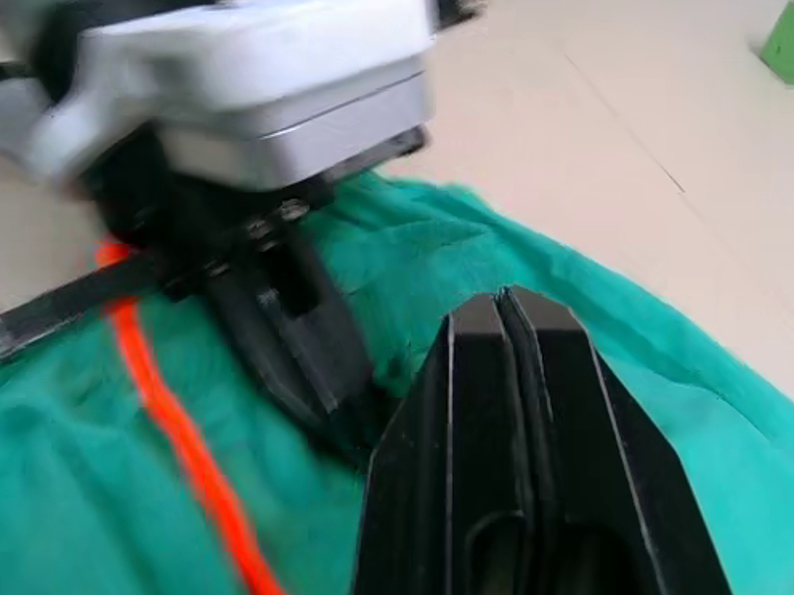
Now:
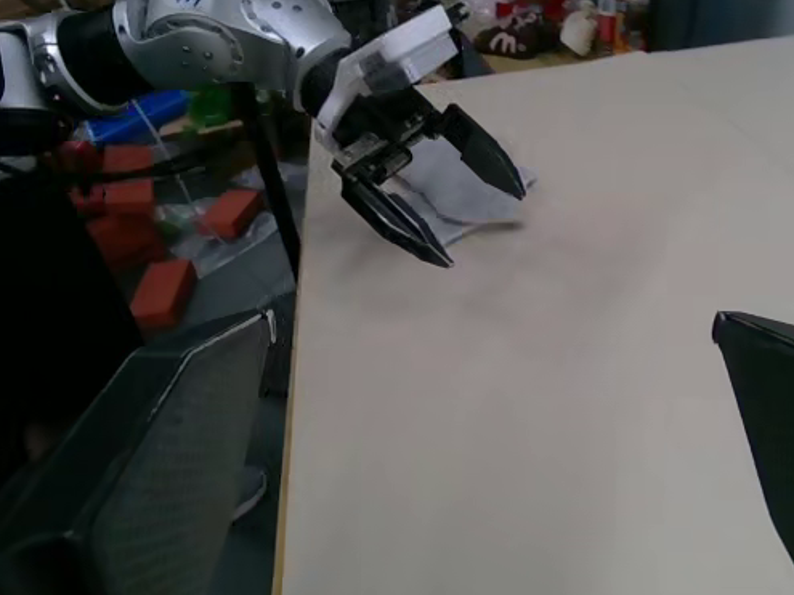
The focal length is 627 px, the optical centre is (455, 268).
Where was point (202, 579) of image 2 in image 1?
on the gripper
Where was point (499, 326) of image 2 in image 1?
hidden
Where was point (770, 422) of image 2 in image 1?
on the gripper
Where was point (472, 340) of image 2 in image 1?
hidden
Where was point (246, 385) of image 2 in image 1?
on the gripper
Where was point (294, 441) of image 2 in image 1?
out of view
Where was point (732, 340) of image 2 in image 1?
on the gripper
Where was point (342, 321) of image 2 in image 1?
out of view
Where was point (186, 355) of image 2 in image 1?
on the gripper
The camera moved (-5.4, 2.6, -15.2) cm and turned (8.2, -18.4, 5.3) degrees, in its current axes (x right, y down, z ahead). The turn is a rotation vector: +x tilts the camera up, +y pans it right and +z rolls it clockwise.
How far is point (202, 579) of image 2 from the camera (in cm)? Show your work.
In image 1: it moves with the camera, so can't triangulate
Depth by eye ≈ 7.4 cm
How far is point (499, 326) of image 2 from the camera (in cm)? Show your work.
In image 1: hidden, so can't triangulate
Depth by eye ≈ 36.5 cm
